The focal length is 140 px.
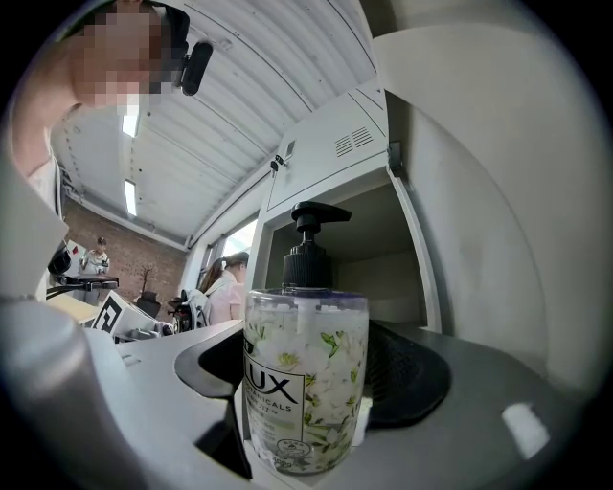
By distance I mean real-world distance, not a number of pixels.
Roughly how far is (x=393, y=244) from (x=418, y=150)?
361mm

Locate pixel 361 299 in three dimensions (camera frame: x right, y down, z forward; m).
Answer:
(0.032, 0.031, 0.080)

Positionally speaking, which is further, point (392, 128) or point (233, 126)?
point (233, 126)

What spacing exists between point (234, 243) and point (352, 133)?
103.57 inches

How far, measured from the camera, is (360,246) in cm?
42.3

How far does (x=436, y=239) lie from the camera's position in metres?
0.094

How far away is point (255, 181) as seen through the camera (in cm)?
173.2

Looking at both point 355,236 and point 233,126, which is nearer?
point 355,236

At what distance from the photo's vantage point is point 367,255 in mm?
478

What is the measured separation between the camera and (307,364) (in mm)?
61

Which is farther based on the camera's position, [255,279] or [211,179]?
[211,179]

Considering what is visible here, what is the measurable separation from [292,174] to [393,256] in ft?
1.379

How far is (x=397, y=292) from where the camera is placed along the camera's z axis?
0.419 metres

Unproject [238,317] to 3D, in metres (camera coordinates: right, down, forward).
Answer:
(-0.373, 0.381, 0.695)

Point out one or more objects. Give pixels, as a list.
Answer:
- soap bottle [305,382]

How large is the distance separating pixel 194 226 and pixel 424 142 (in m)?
3.990

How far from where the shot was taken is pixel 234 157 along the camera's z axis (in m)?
1.500

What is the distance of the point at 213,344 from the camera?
0.061 meters
